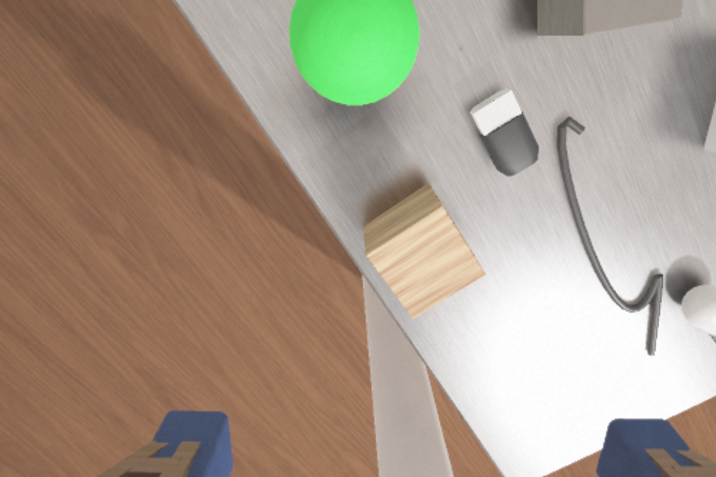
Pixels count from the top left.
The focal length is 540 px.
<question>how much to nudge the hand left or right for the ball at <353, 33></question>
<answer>Left: 1.4 cm</answer>
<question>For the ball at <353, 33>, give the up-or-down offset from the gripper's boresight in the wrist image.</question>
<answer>Up: 6.7 cm</answer>
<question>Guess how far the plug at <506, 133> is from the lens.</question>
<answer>28.6 cm</answer>
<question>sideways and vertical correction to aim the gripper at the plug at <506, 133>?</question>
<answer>Right: 6.6 cm / up: 2.0 cm</answer>
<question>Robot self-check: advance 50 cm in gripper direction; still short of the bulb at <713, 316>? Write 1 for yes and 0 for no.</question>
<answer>0</answer>
